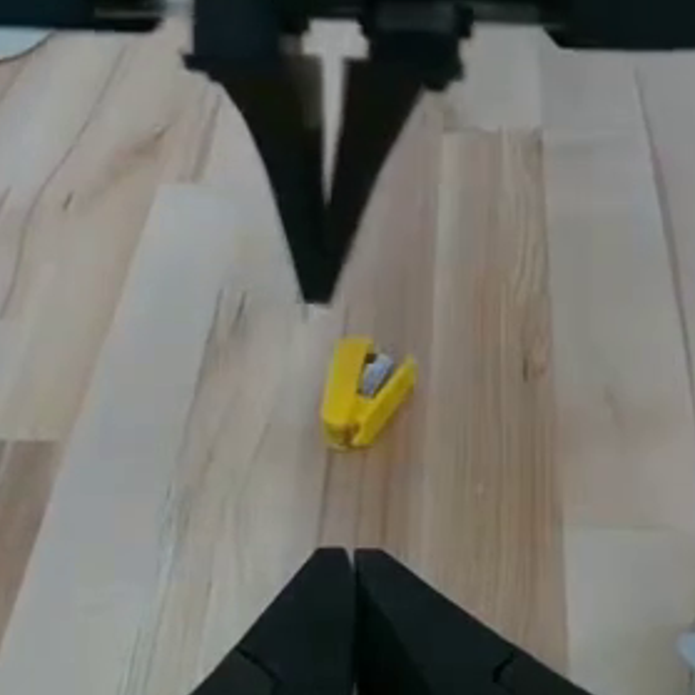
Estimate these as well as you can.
* **depth to the small yellow stapler:** 27.9 cm
* **the small yellow stapler width estimate:** 2.6 cm
